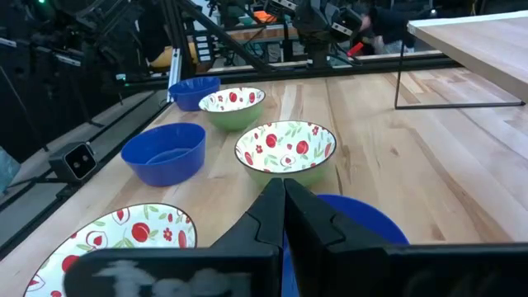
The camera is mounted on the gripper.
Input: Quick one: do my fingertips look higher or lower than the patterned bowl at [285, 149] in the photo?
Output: Lower.
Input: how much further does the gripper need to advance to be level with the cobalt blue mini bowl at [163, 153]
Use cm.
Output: 30.8 cm.
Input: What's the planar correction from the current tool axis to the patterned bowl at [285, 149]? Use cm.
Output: Right 2.1 cm, down 8.0 cm.
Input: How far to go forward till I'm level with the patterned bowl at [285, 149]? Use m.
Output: 0.261 m.
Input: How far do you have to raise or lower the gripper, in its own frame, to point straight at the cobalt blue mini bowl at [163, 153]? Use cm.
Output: Down 10.5 cm.
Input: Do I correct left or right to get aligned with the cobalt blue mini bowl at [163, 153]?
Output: Left.
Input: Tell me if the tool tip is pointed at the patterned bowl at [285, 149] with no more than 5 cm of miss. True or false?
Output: False.
